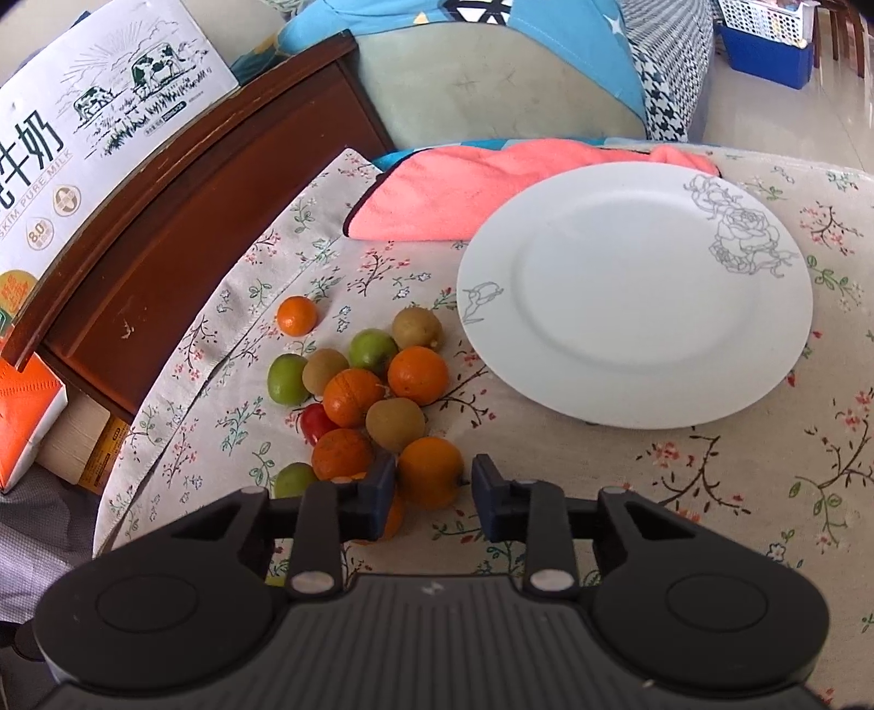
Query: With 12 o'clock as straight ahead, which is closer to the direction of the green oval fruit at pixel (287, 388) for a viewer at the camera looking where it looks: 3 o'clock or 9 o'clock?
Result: 9 o'clock
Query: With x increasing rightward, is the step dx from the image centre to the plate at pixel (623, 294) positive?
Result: Yes
